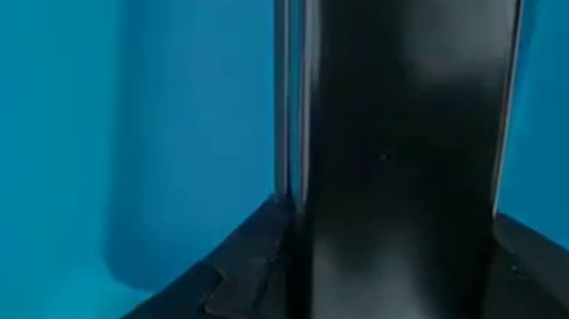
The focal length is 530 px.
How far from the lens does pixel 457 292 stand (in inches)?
3.30

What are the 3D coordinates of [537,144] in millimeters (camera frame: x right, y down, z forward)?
(82, -5, 166)

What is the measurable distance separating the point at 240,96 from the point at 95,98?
0.190 feet

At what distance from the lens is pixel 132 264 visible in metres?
0.244

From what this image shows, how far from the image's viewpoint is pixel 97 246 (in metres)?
0.237

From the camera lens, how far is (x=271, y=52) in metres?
0.209

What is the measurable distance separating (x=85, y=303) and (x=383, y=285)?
177mm

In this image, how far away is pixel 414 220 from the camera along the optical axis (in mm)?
79

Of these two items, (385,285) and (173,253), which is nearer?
(385,285)

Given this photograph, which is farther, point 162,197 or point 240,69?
point 162,197

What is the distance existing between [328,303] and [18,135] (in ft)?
0.462

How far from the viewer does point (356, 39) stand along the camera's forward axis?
6.9 cm

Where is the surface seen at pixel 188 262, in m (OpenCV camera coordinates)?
(-0.042, 0.046, 0.243)

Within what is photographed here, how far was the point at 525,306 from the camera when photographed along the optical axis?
7.1 centimetres

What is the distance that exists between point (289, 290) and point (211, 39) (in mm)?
147

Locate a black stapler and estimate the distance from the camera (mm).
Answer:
(408, 101), 72 mm

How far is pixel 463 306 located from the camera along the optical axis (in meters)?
0.085

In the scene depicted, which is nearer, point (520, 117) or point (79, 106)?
point (520, 117)
